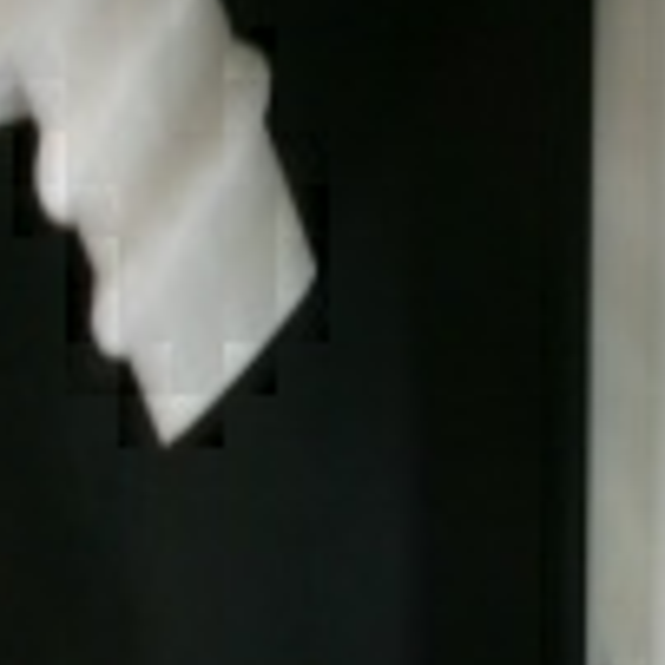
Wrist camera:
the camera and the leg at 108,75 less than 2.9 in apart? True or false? false
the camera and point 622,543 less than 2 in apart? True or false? false
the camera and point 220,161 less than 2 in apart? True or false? false
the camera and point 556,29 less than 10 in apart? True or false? true
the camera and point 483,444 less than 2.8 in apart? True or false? false
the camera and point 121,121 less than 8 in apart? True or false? true
